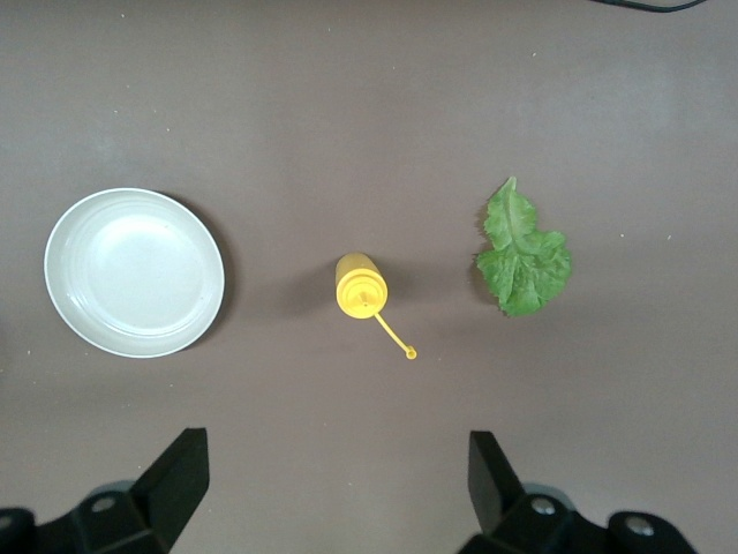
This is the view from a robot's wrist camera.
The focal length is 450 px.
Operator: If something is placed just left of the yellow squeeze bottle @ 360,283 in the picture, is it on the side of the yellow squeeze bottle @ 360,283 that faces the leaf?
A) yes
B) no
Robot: B)
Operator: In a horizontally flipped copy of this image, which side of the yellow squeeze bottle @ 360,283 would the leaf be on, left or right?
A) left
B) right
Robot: A)
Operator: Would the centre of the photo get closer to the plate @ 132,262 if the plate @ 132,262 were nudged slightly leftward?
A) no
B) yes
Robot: A)
